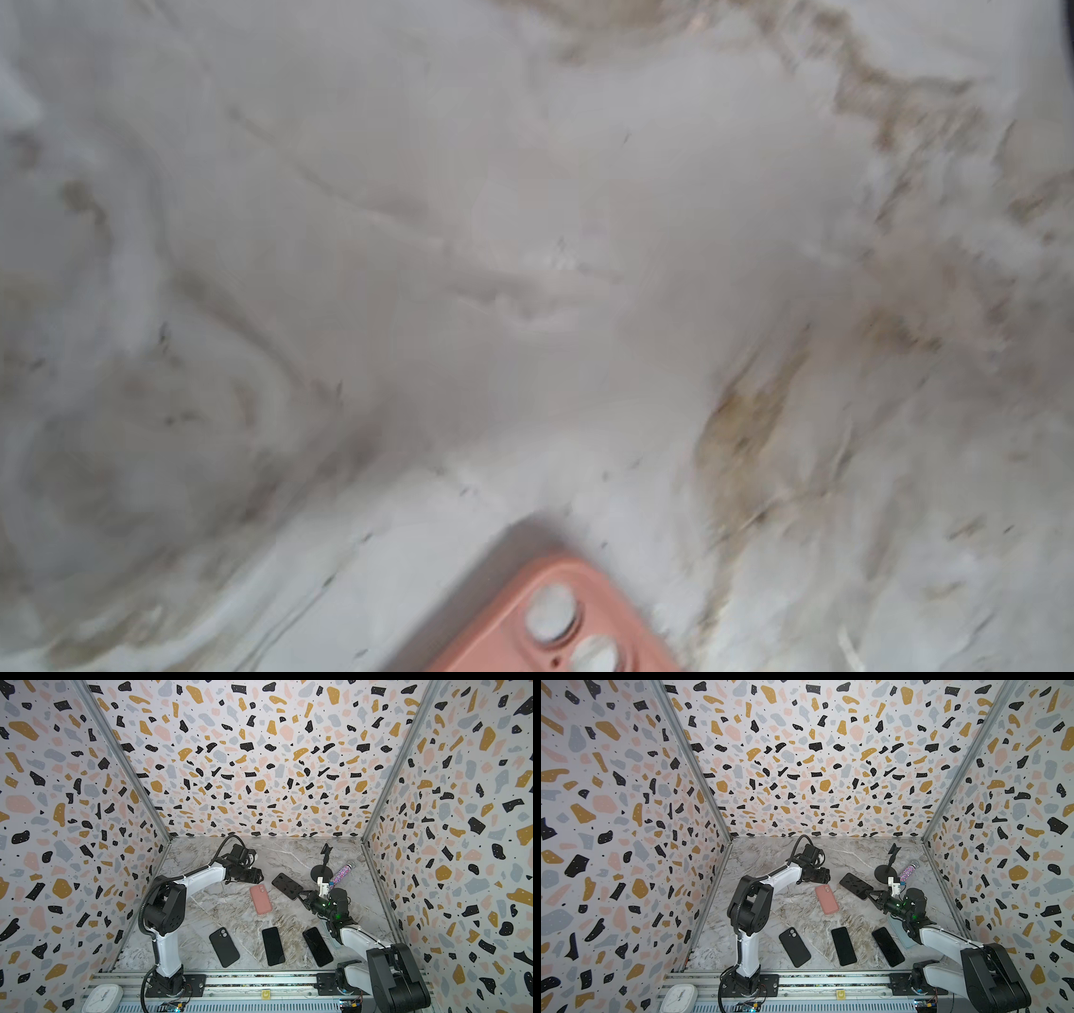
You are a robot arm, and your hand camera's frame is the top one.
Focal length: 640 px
- point 591,507 distance from viewpoint (inches): 6.6
- 3D dist point 591,507 to point 1062,130 (inches): 8.7
- estimated depth of point 300,291 (inches): 6.1
- camera depth of point 739,392 (inches): 7.2
- point 327,173 z distance from camera (inches): 6.2
